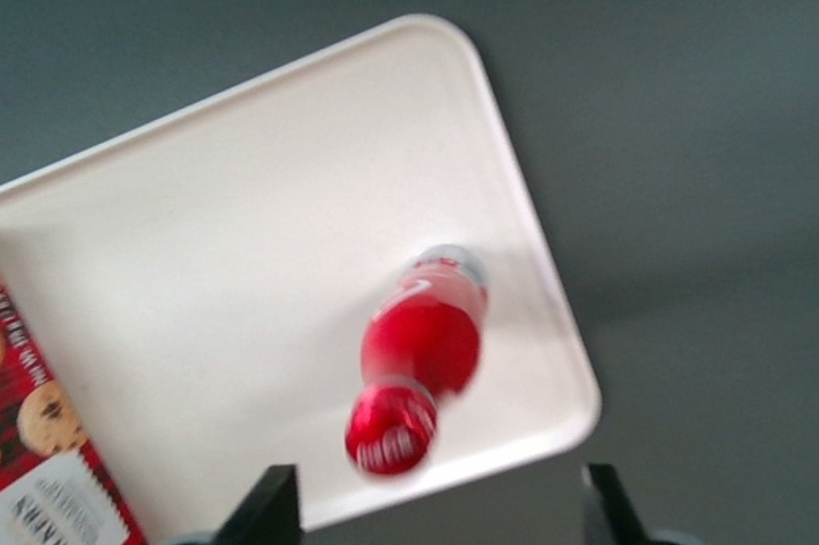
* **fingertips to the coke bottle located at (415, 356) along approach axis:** 73 mm
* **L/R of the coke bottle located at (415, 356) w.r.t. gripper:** left
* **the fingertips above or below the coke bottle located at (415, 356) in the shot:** below
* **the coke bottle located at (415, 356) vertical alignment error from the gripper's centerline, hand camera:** up 15 mm
